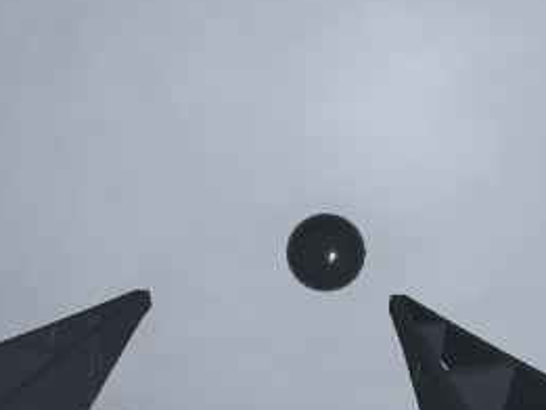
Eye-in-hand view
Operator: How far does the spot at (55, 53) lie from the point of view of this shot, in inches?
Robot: Approx. 7 inches.
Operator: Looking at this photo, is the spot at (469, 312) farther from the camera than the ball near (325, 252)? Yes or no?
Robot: Yes.
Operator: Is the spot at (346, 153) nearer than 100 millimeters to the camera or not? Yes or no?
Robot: No.
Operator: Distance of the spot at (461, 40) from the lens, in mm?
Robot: Approx. 160 millimeters.
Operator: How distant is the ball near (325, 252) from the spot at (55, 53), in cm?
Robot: Approx. 17 centimeters.
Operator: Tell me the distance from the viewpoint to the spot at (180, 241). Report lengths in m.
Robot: Approx. 0.19 meters.
